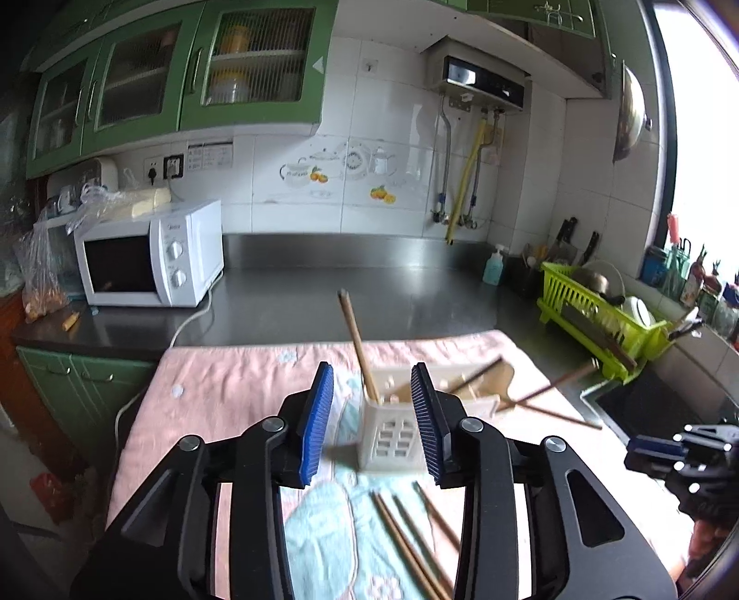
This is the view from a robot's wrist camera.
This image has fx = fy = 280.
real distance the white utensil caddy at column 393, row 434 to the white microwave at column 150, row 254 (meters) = 0.667
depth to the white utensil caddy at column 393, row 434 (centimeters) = 28.2
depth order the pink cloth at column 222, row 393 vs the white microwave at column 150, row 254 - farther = white microwave
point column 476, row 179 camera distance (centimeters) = 102.8
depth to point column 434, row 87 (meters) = 0.782
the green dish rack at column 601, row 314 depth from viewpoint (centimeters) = 57.4
